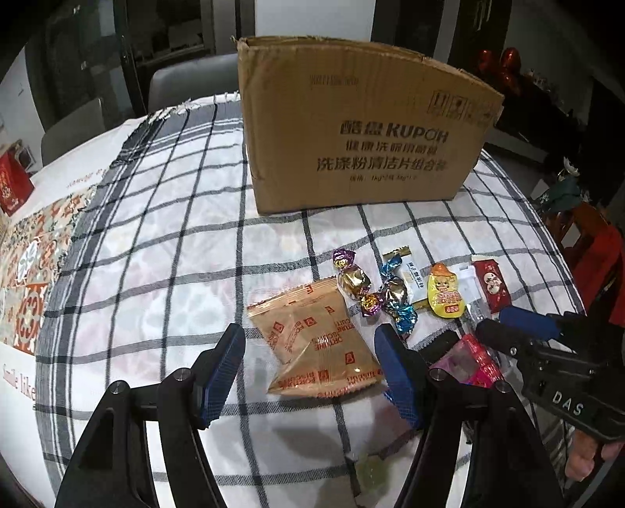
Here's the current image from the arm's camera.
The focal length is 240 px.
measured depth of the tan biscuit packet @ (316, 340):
12.3 centimetres.
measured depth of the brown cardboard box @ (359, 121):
14.9 centimetres.
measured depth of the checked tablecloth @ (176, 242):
20.1 centimetres.
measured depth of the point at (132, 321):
15.7 centimetres.
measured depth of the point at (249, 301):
17.4 centimetres.
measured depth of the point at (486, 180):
29.3 centimetres.
